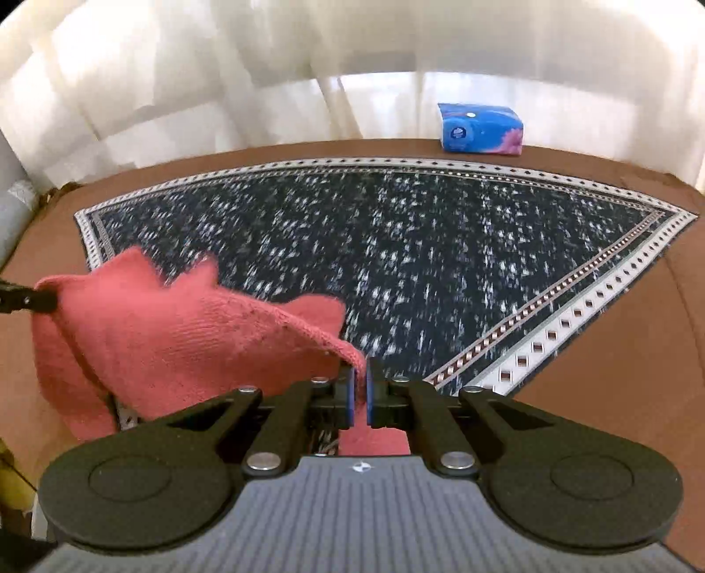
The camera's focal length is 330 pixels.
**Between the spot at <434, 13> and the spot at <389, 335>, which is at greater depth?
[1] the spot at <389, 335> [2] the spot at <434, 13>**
2

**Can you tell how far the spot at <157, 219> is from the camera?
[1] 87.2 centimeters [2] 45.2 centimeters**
2

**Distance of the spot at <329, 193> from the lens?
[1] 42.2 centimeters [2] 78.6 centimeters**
1

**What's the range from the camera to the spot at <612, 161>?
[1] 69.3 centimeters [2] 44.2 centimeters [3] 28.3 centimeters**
2

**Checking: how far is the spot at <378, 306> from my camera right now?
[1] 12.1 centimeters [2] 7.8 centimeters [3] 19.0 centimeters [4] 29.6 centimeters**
4

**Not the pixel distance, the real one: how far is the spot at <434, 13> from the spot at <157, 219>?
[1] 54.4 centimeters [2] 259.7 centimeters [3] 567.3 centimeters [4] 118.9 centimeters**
1

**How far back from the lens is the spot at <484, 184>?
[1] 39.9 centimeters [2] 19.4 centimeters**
1

